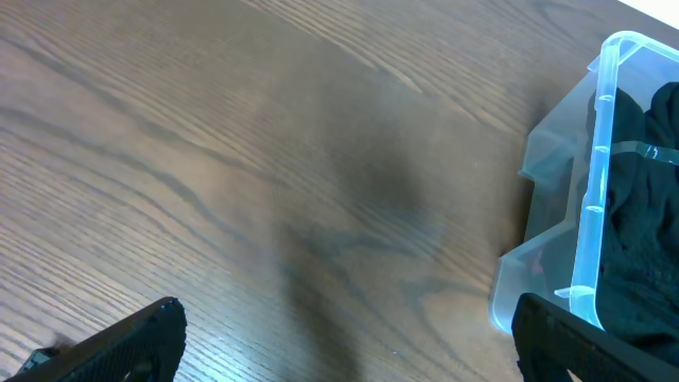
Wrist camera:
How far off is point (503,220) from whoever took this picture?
approx. 0.363m
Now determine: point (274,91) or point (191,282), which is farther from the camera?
point (274,91)
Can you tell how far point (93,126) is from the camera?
approx. 0.331m
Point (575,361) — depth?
approx. 0.064m
